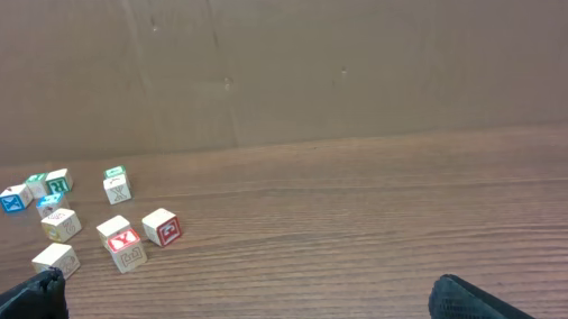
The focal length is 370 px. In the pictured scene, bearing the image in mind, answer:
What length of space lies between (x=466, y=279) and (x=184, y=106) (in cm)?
49.2

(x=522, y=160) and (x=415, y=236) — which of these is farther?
(x=522, y=160)

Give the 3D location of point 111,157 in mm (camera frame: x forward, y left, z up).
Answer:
(700, 343, 3)

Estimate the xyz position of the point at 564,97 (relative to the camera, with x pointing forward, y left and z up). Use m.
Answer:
(0.566, -0.413, 0.093)

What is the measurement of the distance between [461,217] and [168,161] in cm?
45.9

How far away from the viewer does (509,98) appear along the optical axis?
1.885 ft

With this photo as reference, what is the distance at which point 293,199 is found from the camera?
1.548 ft

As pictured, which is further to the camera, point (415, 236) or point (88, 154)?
point (88, 154)

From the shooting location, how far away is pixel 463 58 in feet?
1.817

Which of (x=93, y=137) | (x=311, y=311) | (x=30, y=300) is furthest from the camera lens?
(x=93, y=137)

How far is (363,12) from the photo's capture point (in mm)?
536

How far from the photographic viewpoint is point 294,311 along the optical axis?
311 mm

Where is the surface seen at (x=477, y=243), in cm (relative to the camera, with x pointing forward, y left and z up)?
(36.3, -18.5, -8.0)

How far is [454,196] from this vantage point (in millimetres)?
437

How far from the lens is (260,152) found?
616mm

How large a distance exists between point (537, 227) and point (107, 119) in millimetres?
665

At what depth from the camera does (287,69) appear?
22.91 inches

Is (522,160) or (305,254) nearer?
(305,254)

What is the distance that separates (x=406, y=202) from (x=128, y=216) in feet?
1.177

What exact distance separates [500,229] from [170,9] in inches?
20.82

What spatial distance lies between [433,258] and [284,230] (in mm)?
154

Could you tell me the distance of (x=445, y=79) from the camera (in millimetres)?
570

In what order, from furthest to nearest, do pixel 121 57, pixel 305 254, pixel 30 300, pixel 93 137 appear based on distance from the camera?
pixel 93 137 → pixel 121 57 → pixel 305 254 → pixel 30 300
